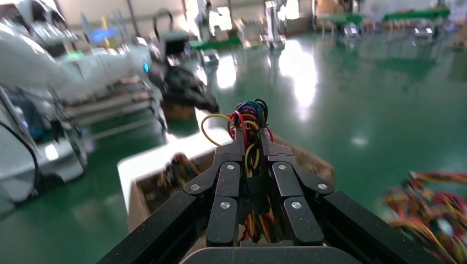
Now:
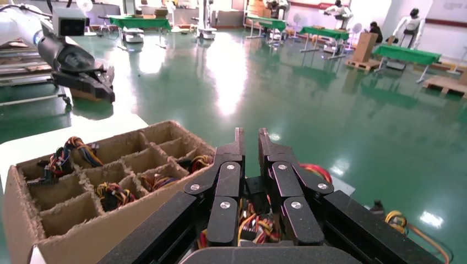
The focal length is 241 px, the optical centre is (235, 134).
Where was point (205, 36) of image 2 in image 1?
[275, 46]
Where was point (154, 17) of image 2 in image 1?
[227, 38]
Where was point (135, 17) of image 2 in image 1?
[211, 42]
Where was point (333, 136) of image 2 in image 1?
[444, 135]
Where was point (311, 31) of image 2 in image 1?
[397, 16]
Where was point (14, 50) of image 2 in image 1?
[122, 85]
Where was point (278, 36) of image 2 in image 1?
[355, 31]
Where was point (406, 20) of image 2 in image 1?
out of view
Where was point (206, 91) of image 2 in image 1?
[282, 99]
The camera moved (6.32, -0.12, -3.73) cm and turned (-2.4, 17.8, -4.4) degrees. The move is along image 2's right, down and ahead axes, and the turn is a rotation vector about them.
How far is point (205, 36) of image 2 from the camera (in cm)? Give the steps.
Match in image 1: (275, 46)
Lens distortion: small
Corrected for the turn = (275, 46) rotated by (2.4, -17.8, 4.4) degrees = (207, 35)
Disparity in x = 207 − 205 = 2 px, too small to triangulate
Depth by eye ≈ 747.7 cm
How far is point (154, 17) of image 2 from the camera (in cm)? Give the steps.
Match in image 1: (227, 38)
Lens distortion: small
Corrected for the turn = (227, 38) rotated by (2.4, -17.8, 4.4) degrees = (157, 17)
Disparity in x = 157 − 154 = 3 px, too small to triangulate
Depth by eye ≈ 611.3 cm
